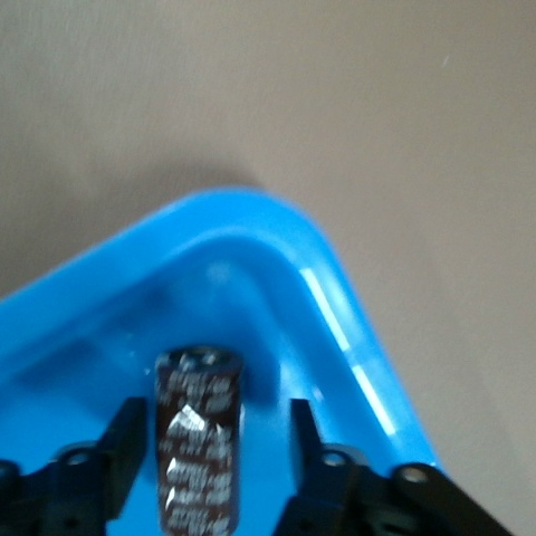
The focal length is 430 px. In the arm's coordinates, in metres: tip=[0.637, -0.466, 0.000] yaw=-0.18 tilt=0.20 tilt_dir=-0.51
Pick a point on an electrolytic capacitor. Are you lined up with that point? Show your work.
Electrolytic capacitor: pixel (201, 436)
Spot straight below the gripper: (216, 436)
Error right in the image ≈ -0.008 m
Error up in the image ≈ 0.017 m
Image right, in the arm's axes = (cos(yaw), sin(yaw)) = (cos(-0.18), sin(-0.18)) = (0.984, -0.179)
Image up, in the arm's axes = (-sin(yaw), cos(yaw)) = (0.179, 0.984)
Move = error right × image right + error up × image up = -0.008 × (0.984, -0.179) + 0.017 × (0.179, 0.984) = (-0.005, 0.018) m
Target = tip + move = (0.637, -0.466) + (-0.005, 0.018) = (0.632, -0.448) m
Length of the move = √((-0.005)² + 0.018²) = 0.019 m
Lined up (within 0.02 m)? 0.019 < 0.02, so yes
